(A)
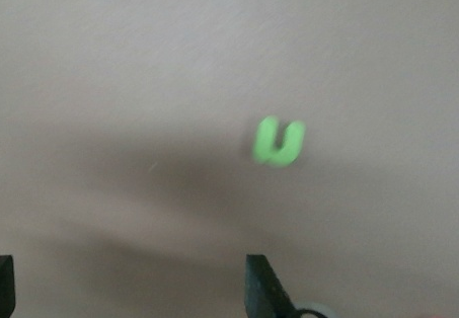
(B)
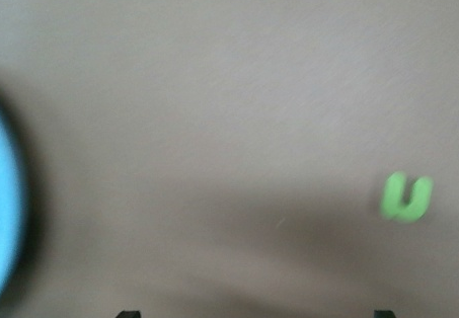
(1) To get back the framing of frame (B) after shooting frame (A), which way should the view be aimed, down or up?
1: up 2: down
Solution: 1
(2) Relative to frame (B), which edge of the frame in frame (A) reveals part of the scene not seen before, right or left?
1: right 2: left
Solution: 1
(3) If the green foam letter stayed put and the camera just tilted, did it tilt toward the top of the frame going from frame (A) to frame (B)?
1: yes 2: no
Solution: 1
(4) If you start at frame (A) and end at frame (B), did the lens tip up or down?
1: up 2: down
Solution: 1
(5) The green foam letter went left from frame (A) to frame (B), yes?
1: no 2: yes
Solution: 1
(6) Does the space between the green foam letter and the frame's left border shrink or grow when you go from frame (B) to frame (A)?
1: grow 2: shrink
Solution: 2
